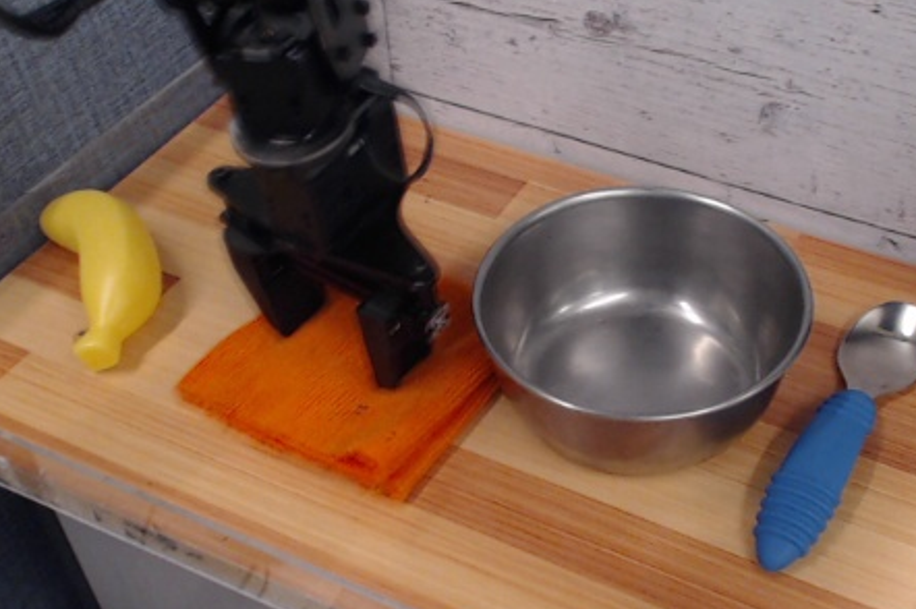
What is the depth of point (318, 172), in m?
0.415
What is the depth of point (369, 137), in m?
0.430
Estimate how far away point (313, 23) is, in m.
0.378
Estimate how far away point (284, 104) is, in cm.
39.8
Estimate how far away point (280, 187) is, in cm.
42.3
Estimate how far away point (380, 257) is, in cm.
43.4
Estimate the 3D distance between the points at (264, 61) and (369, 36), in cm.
4.6
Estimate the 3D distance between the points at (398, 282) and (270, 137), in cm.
6.3
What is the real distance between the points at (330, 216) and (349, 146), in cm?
2.5
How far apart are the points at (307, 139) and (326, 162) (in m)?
0.012
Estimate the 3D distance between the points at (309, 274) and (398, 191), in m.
0.045
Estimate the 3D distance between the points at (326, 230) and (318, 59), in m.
0.060
